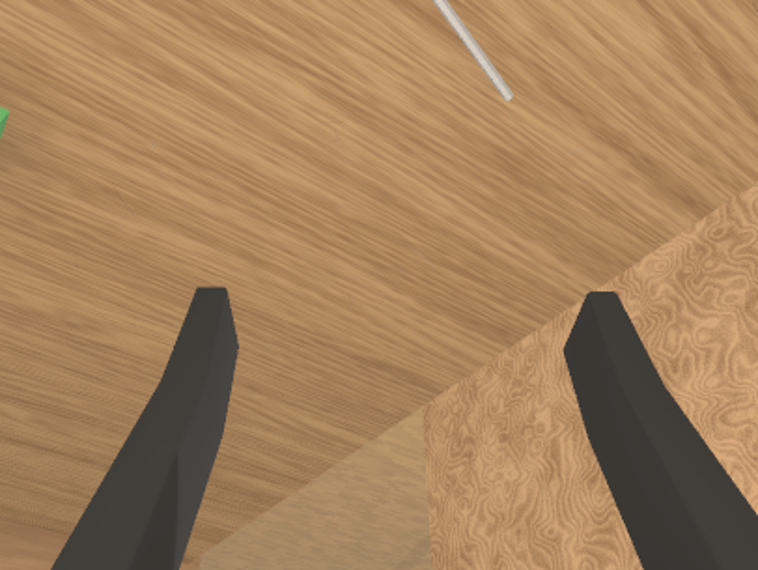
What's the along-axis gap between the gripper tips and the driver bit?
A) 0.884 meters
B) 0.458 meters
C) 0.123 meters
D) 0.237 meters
C

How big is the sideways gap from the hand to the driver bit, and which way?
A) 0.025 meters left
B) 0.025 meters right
B

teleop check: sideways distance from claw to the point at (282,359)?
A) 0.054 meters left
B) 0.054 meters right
A

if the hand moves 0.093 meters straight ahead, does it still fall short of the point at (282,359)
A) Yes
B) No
A

